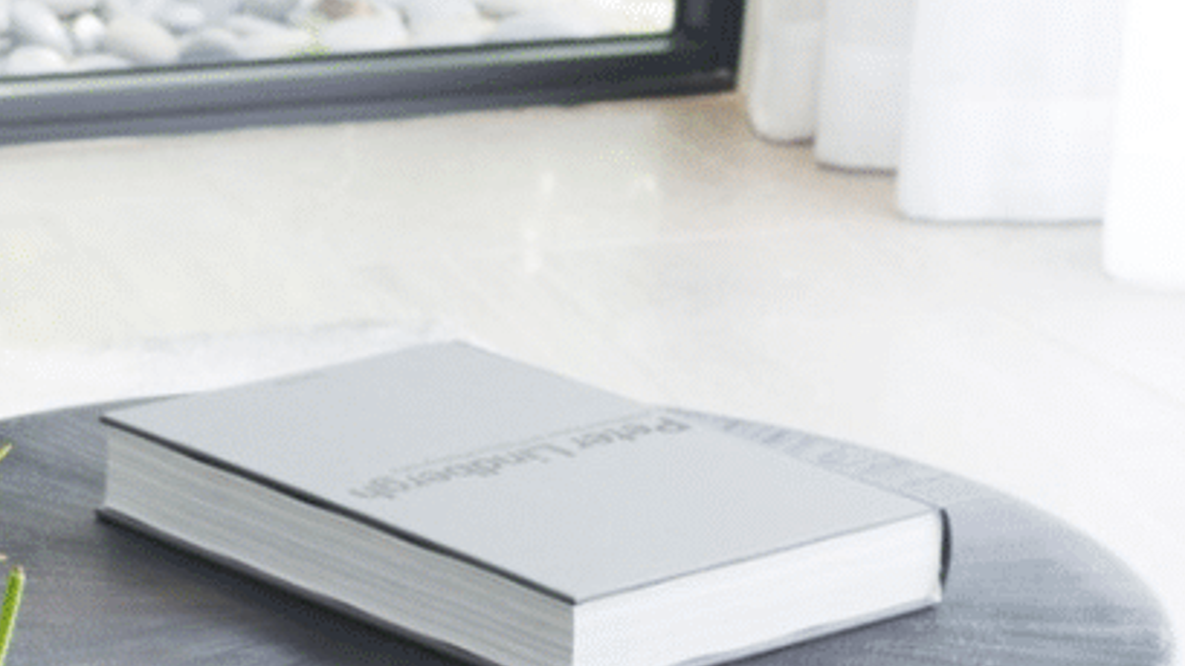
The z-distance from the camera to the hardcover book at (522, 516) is 2.8 meters.
